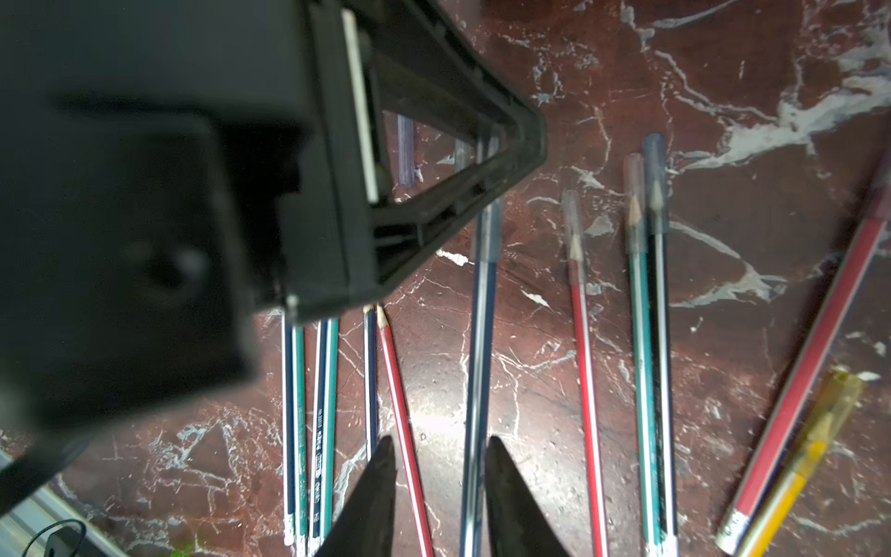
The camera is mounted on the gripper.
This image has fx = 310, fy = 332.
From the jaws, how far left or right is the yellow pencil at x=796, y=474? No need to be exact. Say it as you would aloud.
right by sixteen centimetres

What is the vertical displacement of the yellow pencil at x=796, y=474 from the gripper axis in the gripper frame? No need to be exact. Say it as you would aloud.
down by five centimetres

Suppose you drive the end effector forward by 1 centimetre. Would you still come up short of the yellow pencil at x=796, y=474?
yes

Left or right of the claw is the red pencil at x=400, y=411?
left

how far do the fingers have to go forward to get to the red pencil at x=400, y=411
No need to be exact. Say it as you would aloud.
eight centimetres

